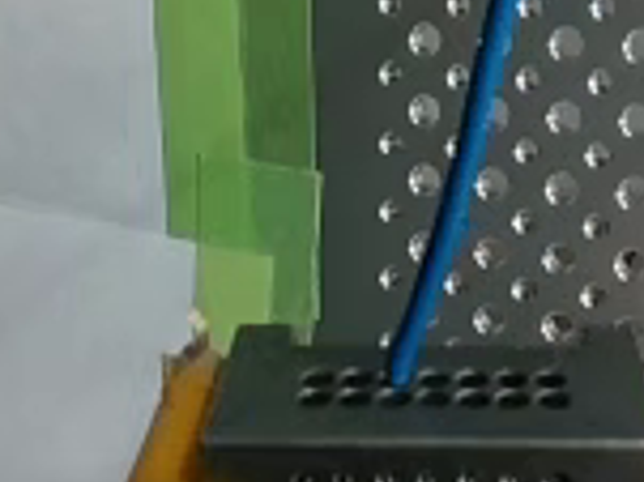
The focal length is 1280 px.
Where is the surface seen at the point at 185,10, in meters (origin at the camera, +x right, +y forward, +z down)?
(-0.040, 0.381, -0.068)

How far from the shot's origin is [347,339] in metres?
0.387

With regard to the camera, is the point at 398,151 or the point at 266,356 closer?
the point at 266,356

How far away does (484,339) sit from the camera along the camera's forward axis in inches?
14.58

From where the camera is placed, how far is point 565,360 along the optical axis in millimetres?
117

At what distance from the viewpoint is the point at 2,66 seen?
41.1 cm

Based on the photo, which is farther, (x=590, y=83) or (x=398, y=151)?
(x=398, y=151)

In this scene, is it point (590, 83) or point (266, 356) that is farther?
point (590, 83)

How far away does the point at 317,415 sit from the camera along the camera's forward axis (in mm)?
111

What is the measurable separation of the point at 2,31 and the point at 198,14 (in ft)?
0.226

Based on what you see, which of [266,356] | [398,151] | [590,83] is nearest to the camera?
[266,356]

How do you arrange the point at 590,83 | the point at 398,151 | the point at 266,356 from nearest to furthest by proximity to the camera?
the point at 266,356 → the point at 590,83 → the point at 398,151

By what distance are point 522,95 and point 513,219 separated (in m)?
0.035

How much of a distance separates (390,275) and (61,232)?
0.362 ft

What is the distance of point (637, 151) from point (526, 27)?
45 mm

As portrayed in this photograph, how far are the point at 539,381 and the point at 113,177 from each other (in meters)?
0.303

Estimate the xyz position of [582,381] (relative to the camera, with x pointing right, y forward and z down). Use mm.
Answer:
(23, 114, 13)

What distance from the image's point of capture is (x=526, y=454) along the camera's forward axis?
10.6cm

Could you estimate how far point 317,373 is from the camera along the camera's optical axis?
0.117 metres

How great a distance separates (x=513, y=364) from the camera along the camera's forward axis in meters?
0.117

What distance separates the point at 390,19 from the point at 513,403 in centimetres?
25.7

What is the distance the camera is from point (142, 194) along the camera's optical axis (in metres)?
0.401

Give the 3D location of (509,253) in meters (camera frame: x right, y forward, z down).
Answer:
(0.053, 0.361, 0.004)
